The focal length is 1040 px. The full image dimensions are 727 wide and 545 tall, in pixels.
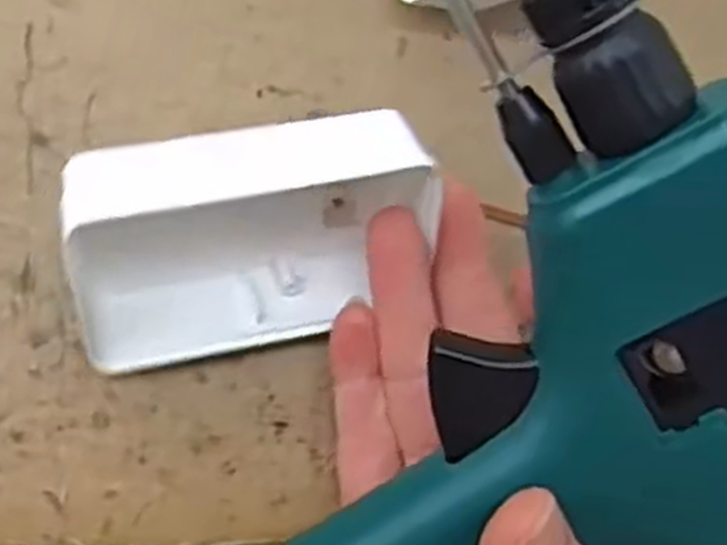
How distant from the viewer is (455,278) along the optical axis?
26.2 centimetres

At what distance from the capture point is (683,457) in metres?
0.209

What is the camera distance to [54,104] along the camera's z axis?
0.286 metres

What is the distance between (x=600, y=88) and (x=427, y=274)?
0.082 meters

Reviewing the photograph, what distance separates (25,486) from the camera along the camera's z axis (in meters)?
0.274

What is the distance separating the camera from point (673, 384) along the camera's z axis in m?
0.211

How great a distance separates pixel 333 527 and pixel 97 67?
144 millimetres

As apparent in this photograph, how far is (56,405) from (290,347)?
0.214ft

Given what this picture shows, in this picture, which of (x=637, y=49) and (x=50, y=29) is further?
(x=50, y=29)

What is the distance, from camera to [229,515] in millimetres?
281

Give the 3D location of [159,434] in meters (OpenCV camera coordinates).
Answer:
(-0.056, 0.044, 0.282)

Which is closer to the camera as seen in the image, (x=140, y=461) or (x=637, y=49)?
(x=637, y=49)

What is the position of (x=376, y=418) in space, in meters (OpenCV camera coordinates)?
(0.003, 0.037, 0.265)

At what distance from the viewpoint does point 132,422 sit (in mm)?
281

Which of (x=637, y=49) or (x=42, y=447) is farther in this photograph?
(x=42, y=447)

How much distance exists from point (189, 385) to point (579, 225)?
0.129 meters

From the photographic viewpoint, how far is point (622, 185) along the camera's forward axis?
195 mm

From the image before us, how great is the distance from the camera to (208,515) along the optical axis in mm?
280

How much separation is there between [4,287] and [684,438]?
0.179 meters

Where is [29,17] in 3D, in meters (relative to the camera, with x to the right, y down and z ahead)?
(-0.093, -0.071, 0.288)
